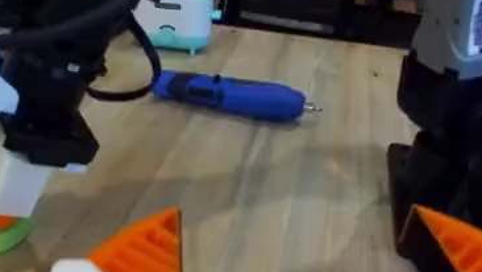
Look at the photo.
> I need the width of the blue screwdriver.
About 42 mm
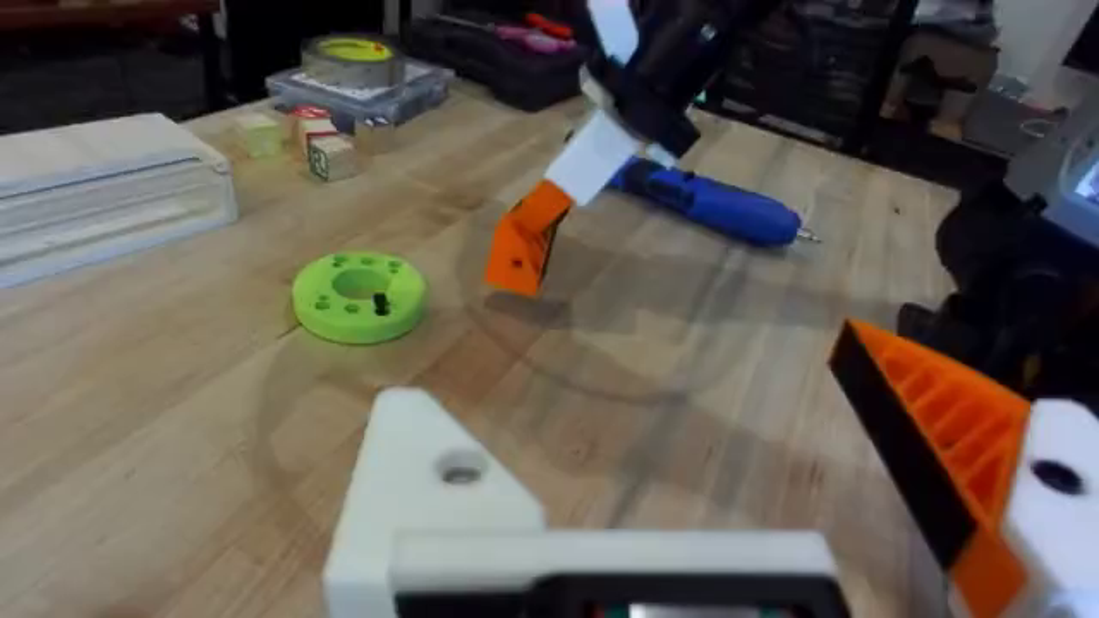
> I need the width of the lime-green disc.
About 86 mm
